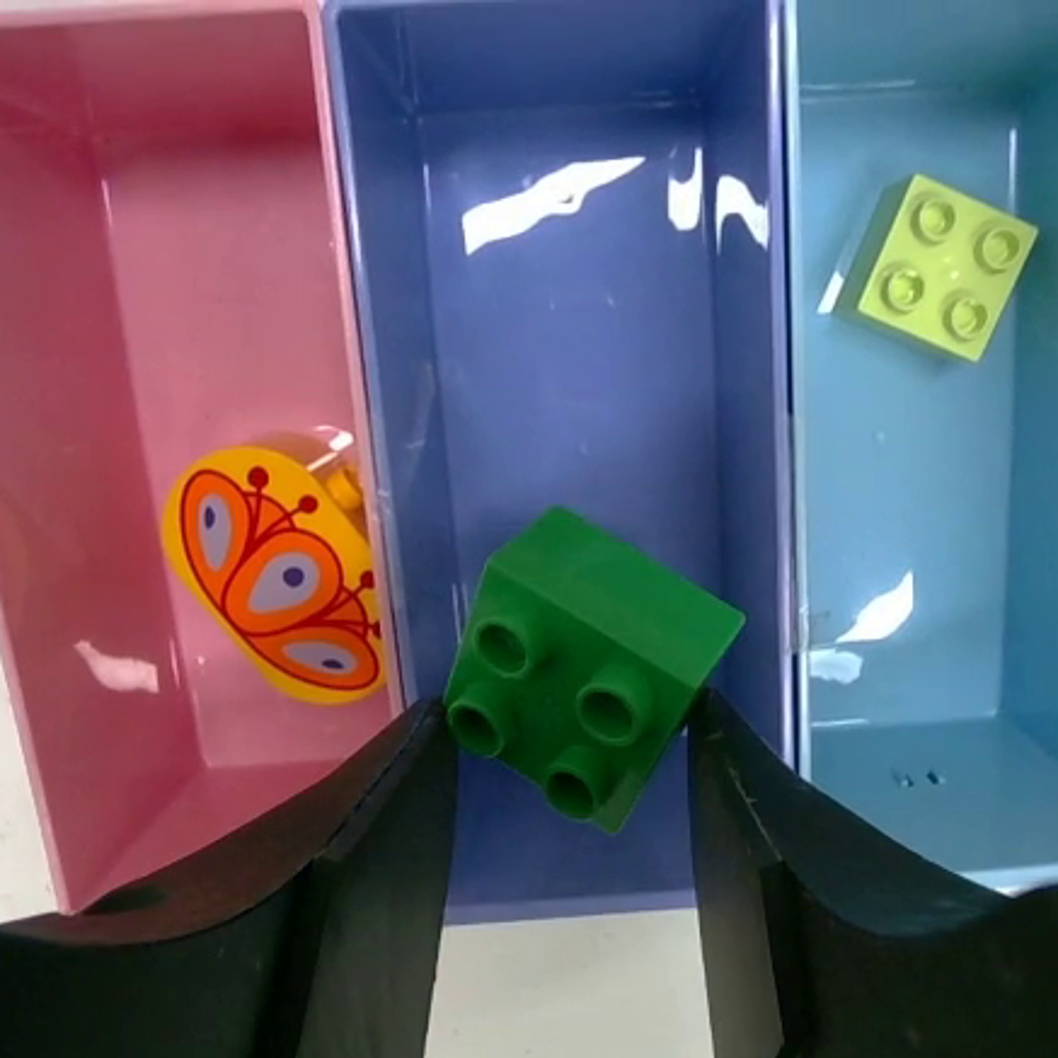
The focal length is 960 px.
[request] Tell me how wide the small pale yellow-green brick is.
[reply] 3.5 cm
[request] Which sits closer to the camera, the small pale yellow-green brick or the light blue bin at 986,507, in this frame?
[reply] the small pale yellow-green brick
